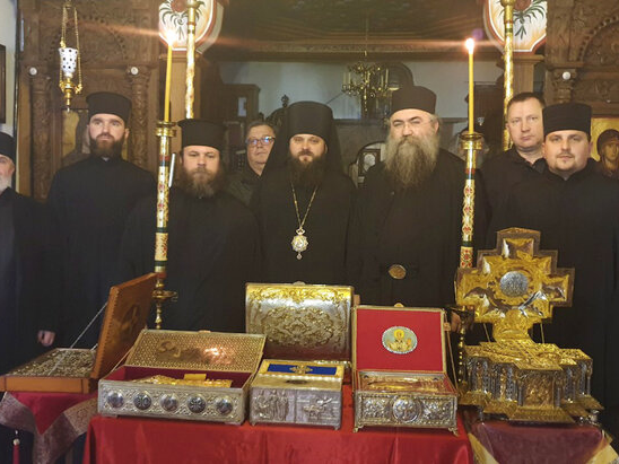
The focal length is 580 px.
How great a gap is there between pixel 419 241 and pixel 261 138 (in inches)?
59.9

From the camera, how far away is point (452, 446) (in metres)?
2.17

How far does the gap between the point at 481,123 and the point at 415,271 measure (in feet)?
5.86

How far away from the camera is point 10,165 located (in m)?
3.63

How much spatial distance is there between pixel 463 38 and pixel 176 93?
2717mm

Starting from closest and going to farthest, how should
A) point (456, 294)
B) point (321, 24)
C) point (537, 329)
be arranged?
point (456, 294) < point (537, 329) < point (321, 24)

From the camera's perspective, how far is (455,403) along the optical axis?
7.15ft

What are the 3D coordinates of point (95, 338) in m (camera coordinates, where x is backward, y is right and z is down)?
(-4.10, -1.51, 0.75)

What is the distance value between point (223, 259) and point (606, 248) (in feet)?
7.77

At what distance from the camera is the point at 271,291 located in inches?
111

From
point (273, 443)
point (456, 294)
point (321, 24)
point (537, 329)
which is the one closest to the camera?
point (273, 443)

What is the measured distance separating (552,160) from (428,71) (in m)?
2.40

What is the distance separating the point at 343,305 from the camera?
2.79 meters

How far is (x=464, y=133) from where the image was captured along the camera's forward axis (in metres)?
2.72

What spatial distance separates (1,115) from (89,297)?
4.85ft

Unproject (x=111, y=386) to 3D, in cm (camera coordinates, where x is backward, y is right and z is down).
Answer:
(-227, -78, 61)

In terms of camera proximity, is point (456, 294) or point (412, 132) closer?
point (456, 294)

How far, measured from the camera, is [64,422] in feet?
8.16

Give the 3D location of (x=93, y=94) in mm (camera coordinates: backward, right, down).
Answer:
(-4021, -1501, -956)

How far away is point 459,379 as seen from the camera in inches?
103

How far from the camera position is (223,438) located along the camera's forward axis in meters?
2.23

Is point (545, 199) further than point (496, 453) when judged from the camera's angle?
Yes

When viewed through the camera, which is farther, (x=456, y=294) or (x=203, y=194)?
(x=203, y=194)
